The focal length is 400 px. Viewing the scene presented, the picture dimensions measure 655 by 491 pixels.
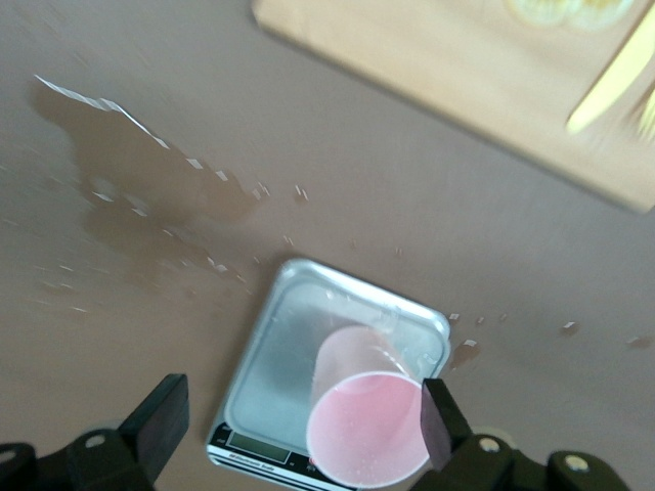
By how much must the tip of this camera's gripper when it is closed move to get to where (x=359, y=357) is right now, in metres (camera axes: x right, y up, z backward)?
(0.027, -0.001, -0.067)

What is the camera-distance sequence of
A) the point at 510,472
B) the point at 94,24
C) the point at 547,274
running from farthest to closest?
the point at 547,274, the point at 94,24, the point at 510,472

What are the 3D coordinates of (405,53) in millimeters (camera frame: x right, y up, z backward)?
(52, 135, -272)

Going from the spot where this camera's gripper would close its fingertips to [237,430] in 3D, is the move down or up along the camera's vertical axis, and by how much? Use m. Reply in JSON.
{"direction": "down", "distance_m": 0.081}

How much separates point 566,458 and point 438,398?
4.1cm

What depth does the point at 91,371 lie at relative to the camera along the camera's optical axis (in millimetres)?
335

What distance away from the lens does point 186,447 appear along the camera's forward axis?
0.359 m

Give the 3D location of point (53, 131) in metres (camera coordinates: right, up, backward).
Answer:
(-0.200, 0.085, -0.283)

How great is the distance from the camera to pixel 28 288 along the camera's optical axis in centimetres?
31.4

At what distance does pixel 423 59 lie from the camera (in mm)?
274

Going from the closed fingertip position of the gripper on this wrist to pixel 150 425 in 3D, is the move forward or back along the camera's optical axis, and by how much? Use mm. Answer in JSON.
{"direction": "back", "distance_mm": 43}

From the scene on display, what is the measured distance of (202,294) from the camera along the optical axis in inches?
12.62

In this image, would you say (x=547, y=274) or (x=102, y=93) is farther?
(x=547, y=274)

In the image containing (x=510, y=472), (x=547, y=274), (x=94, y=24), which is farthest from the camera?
(x=547, y=274)

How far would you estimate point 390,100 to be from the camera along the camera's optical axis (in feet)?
0.939

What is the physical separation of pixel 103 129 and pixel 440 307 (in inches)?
11.53

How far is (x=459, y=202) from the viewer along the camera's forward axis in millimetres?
308

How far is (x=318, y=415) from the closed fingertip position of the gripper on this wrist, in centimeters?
6.5

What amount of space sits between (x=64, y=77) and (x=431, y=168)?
0.883 feet

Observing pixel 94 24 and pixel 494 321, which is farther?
pixel 494 321

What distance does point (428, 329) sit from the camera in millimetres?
297

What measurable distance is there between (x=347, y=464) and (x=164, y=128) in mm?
255

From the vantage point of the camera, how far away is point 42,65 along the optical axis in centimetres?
27.2

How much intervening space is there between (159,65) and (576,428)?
468 mm

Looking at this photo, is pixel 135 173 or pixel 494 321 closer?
pixel 135 173

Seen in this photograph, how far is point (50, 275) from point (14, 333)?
0.063m

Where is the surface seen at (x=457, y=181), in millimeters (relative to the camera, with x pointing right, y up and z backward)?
(98, 52, -304)
